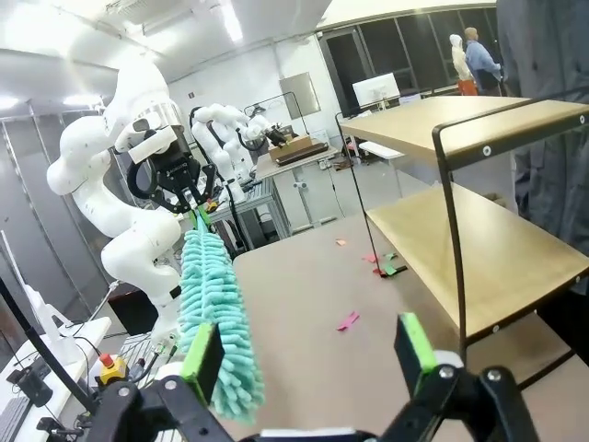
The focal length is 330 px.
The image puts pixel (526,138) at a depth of 0.21 m.
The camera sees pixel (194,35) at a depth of 3.95 m.
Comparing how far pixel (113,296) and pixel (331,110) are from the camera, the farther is pixel (331,110).
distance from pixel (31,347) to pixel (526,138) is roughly 1.62 m
